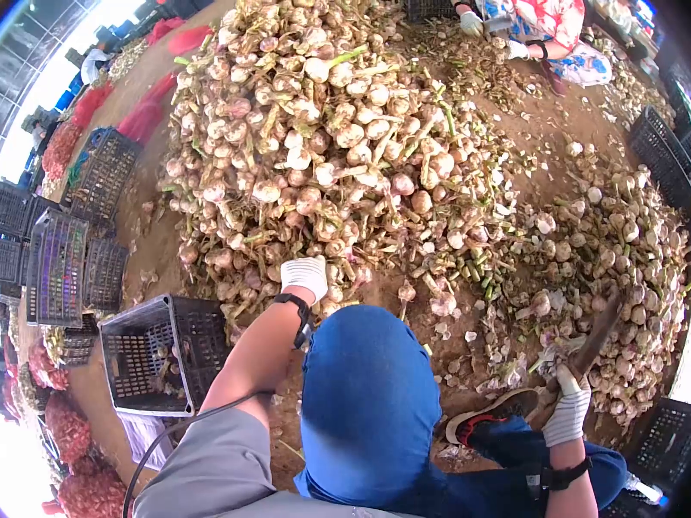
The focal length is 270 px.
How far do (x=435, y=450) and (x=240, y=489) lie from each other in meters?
0.558

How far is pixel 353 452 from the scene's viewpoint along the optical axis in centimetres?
21.9

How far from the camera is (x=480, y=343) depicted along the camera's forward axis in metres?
0.574

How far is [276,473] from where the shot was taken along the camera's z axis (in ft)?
1.958

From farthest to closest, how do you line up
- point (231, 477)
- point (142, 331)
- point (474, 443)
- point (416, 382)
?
point (142, 331) > point (474, 443) > point (416, 382) > point (231, 477)

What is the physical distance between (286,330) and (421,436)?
0.236m

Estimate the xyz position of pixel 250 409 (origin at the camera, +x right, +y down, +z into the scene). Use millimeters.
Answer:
(-99, 159, 235)

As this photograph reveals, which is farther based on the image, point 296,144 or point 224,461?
point 296,144

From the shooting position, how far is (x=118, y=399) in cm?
48.0

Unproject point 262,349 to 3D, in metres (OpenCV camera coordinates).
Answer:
(-0.104, 0.112, 0.307)

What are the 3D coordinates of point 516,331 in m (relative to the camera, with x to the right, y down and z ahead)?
(0.440, 0.180, 0.558)

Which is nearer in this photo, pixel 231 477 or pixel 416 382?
pixel 231 477

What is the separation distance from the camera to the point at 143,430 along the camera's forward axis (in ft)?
1.532

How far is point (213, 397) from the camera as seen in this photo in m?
0.239

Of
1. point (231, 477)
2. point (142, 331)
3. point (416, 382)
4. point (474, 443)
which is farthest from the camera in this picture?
point (142, 331)

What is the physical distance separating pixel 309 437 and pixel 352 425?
3.00 inches

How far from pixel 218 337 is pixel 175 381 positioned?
0.246 metres

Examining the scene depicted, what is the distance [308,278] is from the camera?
49.6 cm

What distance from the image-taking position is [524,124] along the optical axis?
656 millimetres

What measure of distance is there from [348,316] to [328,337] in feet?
0.096

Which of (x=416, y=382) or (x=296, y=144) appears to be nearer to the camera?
(x=416, y=382)

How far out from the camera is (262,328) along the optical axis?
1.119ft

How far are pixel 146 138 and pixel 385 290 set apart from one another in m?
1.305
